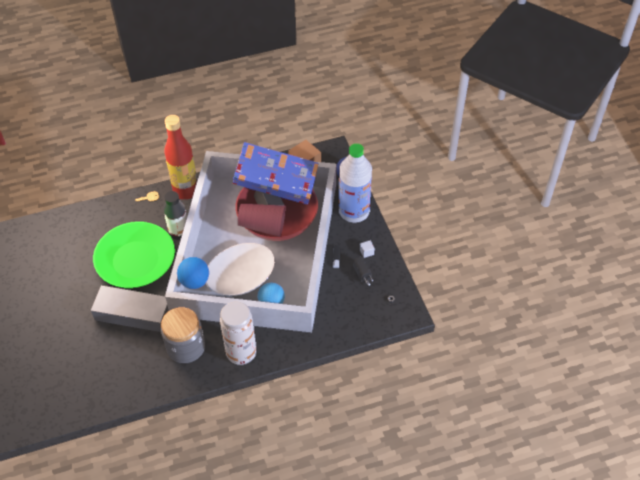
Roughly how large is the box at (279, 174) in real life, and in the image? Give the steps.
True size ≈ 17.1 cm
Edge pixels: (238, 163), (313, 183)
Size in pixels = sqrt((313 - 238)^2 + (183 - 163)^2) = 78 px
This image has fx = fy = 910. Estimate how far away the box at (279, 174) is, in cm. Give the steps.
Depth = focal length * true size / size in pixels = 910 * 17.1 / 78 = 199.5 cm
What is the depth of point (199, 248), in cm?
200.3
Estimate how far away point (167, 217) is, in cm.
196.4
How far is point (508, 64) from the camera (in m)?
2.954
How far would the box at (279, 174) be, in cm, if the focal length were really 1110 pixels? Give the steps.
Depth = focal length * true size / size in pixels = 1110 * 17.1 / 78 = 243.3 cm
